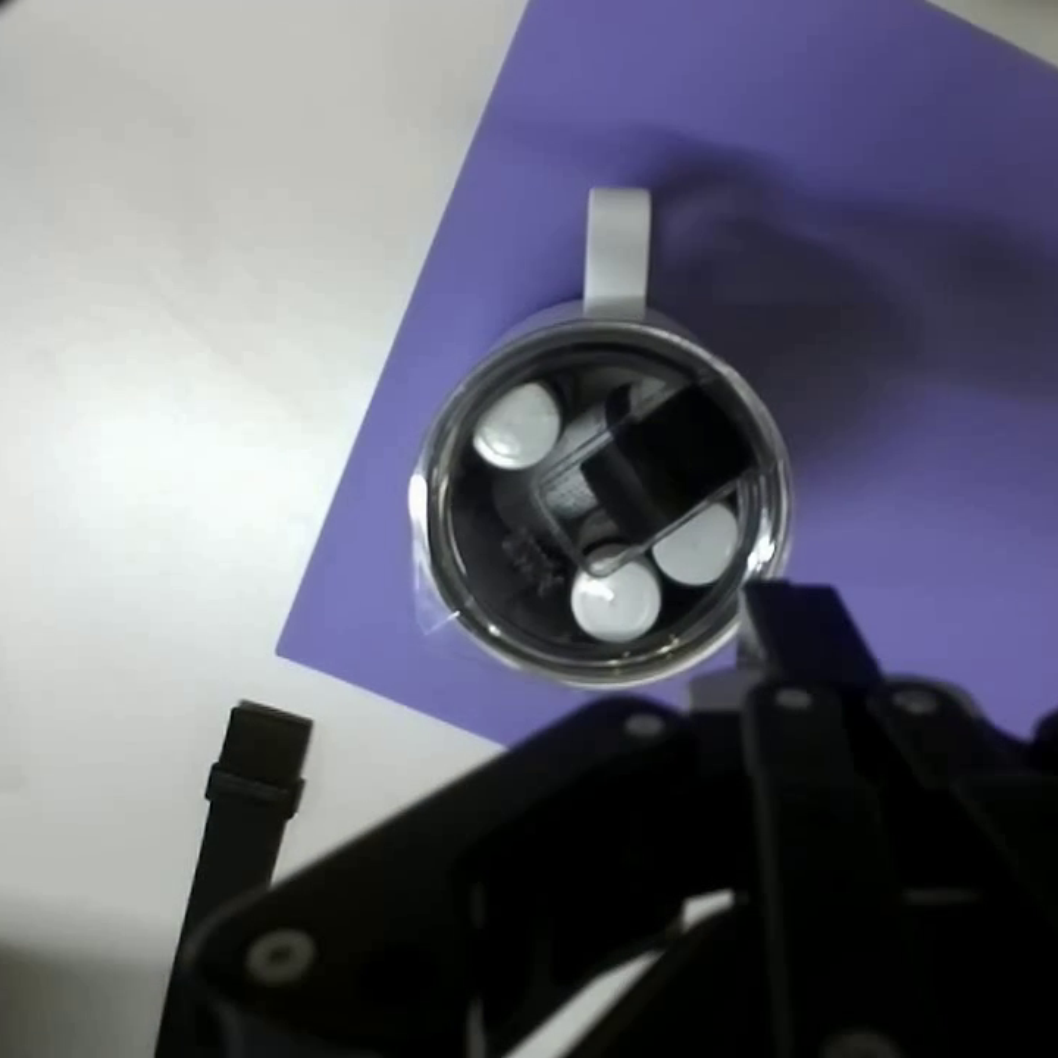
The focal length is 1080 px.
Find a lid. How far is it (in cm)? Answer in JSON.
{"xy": [519, 423], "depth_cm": 24.3}
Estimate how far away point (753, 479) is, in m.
0.242
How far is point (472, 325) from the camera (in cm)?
32.8
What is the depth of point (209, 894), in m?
0.379
